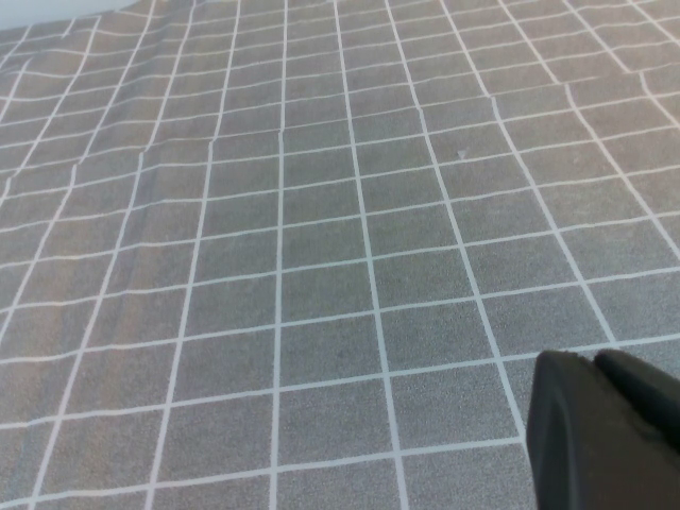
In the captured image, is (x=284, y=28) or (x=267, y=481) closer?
(x=267, y=481)

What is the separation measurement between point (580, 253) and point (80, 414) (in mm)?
279

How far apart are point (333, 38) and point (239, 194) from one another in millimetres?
254

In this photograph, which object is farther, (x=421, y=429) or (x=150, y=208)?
(x=150, y=208)

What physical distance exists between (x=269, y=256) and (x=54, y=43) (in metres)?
0.480

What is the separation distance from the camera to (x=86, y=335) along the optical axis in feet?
1.214

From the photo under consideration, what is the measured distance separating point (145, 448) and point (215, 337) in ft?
0.231

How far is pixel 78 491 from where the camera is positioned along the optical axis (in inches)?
11.52

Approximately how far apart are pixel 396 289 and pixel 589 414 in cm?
27.2

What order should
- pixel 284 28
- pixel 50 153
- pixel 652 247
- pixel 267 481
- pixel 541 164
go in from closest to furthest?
1. pixel 267 481
2. pixel 652 247
3. pixel 541 164
4. pixel 50 153
5. pixel 284 28

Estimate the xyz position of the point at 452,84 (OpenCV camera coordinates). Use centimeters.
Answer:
(9.4, -15.1, 52.8)

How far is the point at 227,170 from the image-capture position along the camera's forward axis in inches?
18.65

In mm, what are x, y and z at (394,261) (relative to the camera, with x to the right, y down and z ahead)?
(34, -4, 377)

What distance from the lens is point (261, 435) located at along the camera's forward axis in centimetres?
30.2

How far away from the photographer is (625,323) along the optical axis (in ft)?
1.054

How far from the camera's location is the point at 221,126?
0.529 m

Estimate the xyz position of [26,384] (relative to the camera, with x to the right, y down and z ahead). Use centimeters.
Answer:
(-16.5, 6.1, 34.7)

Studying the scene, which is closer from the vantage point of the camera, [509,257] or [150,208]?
[509,257]

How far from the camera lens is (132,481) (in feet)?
0.962

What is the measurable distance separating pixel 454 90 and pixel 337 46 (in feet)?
0.486

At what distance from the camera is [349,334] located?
340 mm

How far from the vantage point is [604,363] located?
0.347 feet

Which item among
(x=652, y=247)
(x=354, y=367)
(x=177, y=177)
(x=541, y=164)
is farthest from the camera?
(x=177, y=177)
